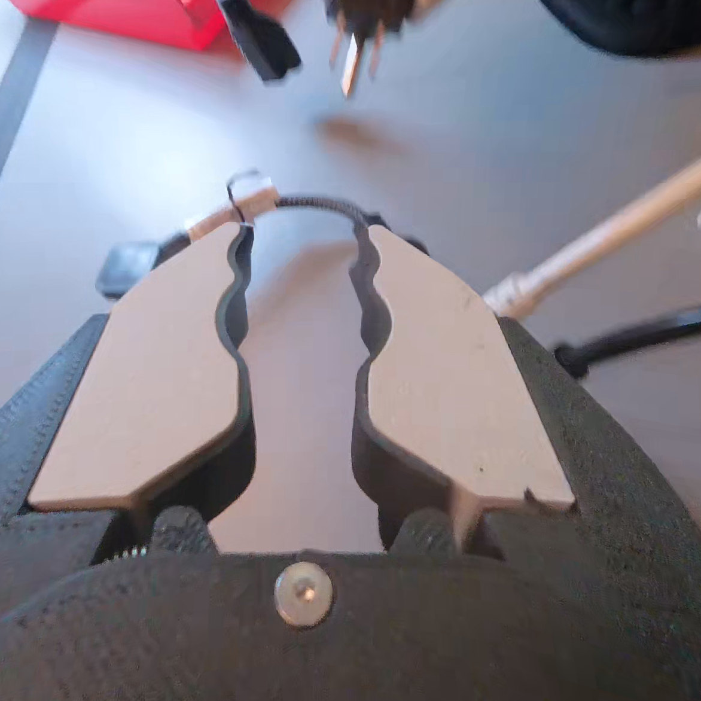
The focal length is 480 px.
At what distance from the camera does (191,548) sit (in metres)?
0.06

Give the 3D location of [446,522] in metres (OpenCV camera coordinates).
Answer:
(0.011, 0.020, 0.066)

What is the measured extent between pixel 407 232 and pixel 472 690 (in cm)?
25.3

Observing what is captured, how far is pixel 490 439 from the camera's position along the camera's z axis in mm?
76

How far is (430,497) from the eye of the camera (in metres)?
0.07

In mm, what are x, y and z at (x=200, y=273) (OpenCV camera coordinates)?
(-33, -17, 101)

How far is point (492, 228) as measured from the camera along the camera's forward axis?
0.27 m

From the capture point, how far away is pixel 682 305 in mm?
245

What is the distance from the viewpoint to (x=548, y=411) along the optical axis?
0.08m

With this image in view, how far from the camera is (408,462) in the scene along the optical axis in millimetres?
72

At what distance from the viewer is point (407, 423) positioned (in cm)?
7.7

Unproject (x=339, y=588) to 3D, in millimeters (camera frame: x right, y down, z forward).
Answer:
(-2, 24, 56)

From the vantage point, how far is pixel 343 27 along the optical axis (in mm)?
136
